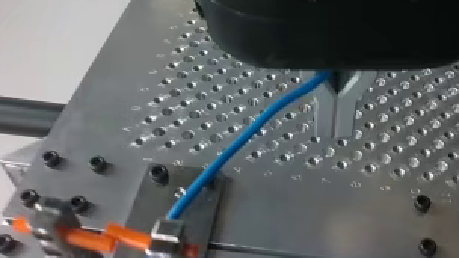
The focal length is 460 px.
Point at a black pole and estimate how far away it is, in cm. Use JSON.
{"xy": [6, 115], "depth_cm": 36.4}
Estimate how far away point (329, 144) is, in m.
0.332
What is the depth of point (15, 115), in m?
0.364
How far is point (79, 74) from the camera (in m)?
1.289
